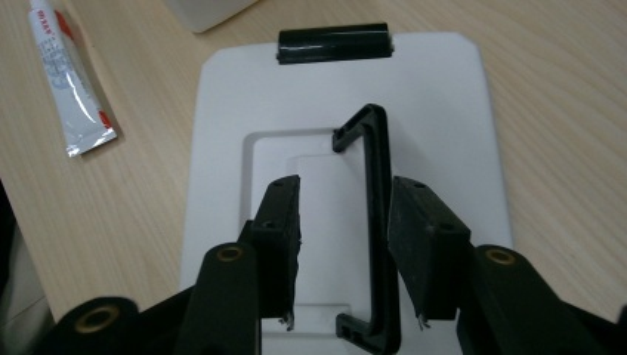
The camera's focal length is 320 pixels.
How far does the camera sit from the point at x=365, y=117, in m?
~0.142 m.
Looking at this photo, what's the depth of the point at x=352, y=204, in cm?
~17.4 cm.
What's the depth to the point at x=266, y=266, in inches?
~2.9 in.
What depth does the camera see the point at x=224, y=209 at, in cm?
~18.4 cm.
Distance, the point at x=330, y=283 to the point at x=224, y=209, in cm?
~7.3 cm.
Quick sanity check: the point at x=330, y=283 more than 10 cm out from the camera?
Yes.
